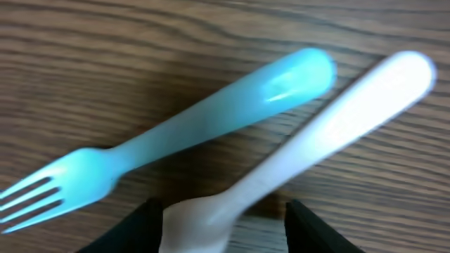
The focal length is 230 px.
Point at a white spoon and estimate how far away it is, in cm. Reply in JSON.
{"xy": [200, 218], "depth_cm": 10.4}
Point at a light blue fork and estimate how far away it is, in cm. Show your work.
Location: (290, 81)
Opposite edges: (59, 187), (333, 65)
Size in pixels = √((333 − 59)² + (187 − 65)²) = 300 px
Real size ≈ 13.5 cm
Distance from the camera = focal length × real size / size in pixels = 230 × 13.5 / 300 = 10.3 cm
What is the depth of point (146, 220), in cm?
7.6
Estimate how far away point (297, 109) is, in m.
0.104
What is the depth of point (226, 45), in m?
0.103
